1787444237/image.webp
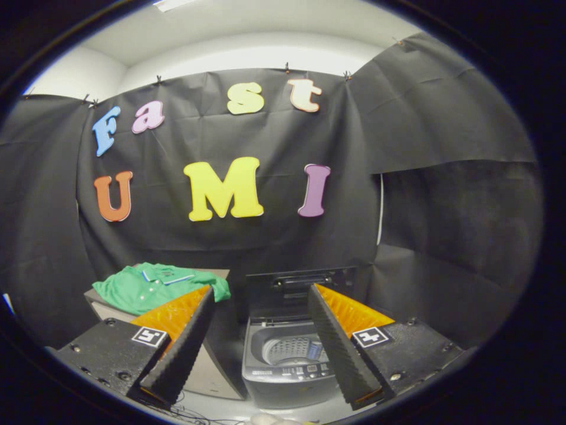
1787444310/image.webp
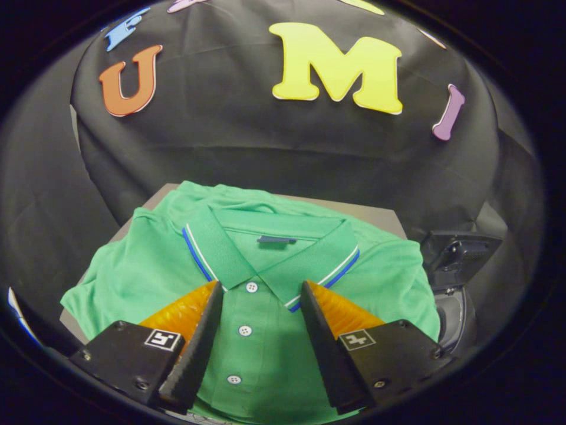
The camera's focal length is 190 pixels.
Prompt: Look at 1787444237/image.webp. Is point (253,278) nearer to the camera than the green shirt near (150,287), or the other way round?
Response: I'd say the green shirt near (150,287).

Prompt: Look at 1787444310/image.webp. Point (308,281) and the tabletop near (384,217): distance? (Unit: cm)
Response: Roughly 16.9 cm in a straight line.

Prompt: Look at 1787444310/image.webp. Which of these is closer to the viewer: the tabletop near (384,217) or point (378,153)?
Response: It's the tabletop near (384,217).

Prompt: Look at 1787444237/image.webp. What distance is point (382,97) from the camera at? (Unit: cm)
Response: Looks like 62.5 cm.

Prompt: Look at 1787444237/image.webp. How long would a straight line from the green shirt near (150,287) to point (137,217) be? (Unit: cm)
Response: 61.5 cm

